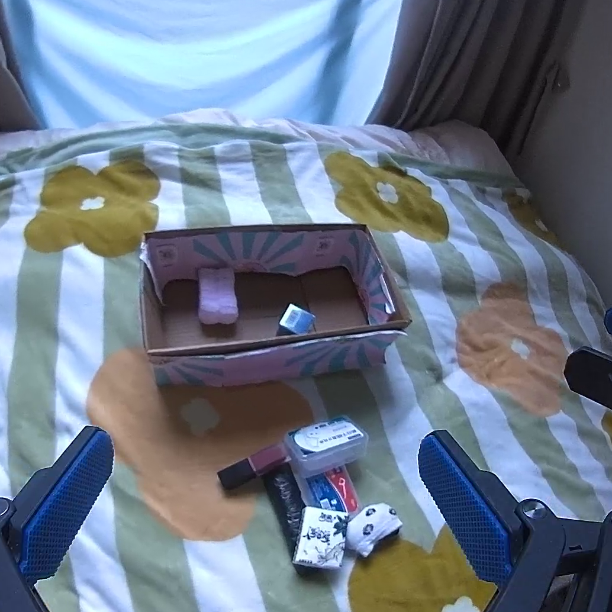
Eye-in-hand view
For someone facing the camera, would it be right to tell them the pink pack @ (217, 296) is on their right compared to the floral packet @ (319, 538)? Answer: Yes
If the picture were gradually cropped from its right side, which of the pink pack @ (217, 296) or the floral packet @ (319, 538) would survive longer? Answer: The pink pack
